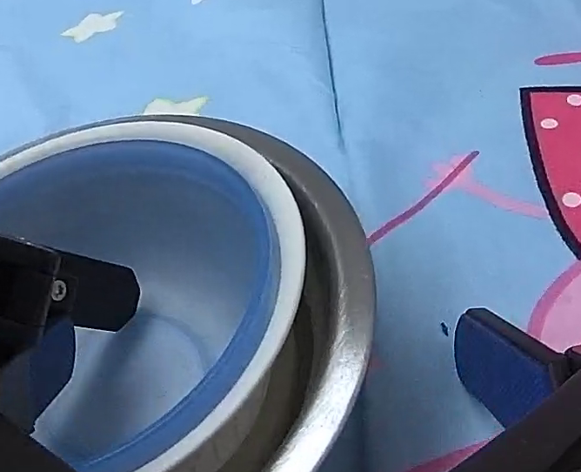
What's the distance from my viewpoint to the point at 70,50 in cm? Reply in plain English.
Roughly 33.7 cm from the viewpoint.
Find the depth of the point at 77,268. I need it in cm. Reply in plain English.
The point at 77,268 sits about 14.0 cm away.
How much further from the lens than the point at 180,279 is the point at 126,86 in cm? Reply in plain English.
The point at 126,86 is farther by 10.9 cm.
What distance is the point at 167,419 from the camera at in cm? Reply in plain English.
About 10.9 cm.
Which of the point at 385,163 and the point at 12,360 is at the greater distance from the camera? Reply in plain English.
The point at 385,163 sits farther back.
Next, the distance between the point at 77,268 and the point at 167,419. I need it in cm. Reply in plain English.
I get 4.7 cm.
